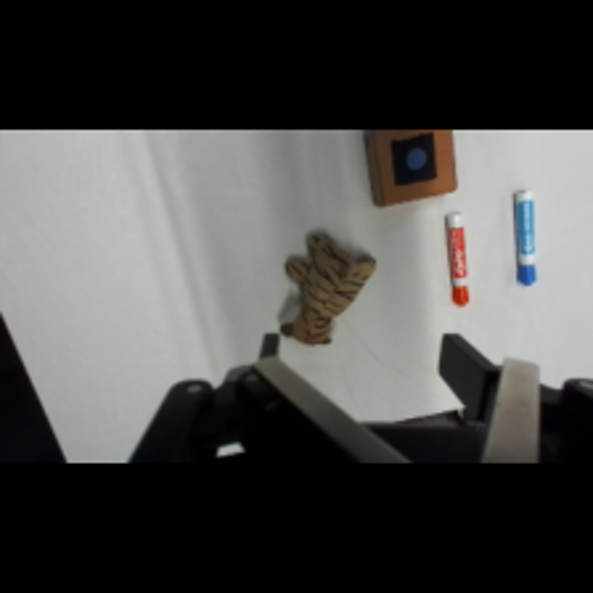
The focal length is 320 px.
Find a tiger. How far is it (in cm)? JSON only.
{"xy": [326, 287], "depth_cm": 41.8}
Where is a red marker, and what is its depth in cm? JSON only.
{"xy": [456, 258], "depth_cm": 42.1}
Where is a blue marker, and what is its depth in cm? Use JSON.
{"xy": [525, 236], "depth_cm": 41.8}
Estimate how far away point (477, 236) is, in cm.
43.0
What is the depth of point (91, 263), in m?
0.418
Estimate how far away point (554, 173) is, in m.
0.414
